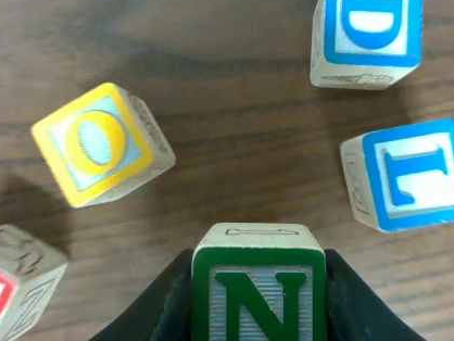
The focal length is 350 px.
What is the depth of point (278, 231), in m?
0.095
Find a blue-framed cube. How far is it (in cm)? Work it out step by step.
Position in the image: (406, 167)
Edges: (398, 127), (418, 226)
Size in the image = sqrt((418 - 398)^2 + (226 - 127)^2) = 101 px
Physical size ≈ 3.0 cm
Depth = focal length * physical size / size in the image = 350 * 3.0 / 101 = 10.4 cm
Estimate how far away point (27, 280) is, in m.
0.109
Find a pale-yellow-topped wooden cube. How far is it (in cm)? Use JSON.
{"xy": [106, 151], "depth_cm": 10.7}
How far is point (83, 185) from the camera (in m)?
0.107
